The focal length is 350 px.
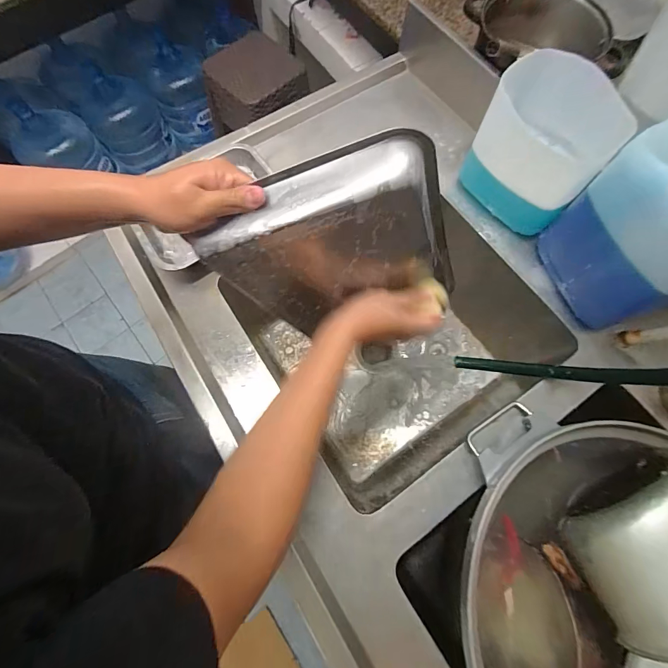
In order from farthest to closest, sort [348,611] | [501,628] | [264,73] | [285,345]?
1. [264,73]
2. [285,345]
3. [501,628]
4. [348,611]

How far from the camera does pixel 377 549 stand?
51.4cm

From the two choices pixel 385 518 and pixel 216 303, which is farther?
pixel 216 303

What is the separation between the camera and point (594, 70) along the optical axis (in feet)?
1.45

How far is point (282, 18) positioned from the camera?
1.28m

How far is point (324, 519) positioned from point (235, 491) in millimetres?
213

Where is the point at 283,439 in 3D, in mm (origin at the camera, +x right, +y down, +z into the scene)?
(-53, 108, 386)

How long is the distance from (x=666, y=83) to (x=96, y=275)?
6.200 ft

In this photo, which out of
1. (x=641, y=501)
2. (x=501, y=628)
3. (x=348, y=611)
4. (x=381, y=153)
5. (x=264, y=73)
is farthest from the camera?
(x=264, y=73)

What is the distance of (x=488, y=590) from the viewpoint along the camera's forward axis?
0.58 metres

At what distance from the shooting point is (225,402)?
564 mm

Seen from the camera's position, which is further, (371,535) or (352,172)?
(371,535)

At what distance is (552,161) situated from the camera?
1.596ft

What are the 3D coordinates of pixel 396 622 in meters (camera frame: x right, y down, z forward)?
(0.079, 0.363, 0.486)

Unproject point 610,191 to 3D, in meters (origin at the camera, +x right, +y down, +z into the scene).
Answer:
(0.363, -0.189, 0.440)

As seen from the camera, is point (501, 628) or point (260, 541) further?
point (501, 628)

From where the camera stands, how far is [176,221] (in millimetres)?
335

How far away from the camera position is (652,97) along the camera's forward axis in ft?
1.59

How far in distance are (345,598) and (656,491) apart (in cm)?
39.3

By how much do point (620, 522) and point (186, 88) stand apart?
184.6 centimetres

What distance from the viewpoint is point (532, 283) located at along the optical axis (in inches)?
24.03

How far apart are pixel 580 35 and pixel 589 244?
0.45 m

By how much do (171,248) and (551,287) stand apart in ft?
2.24
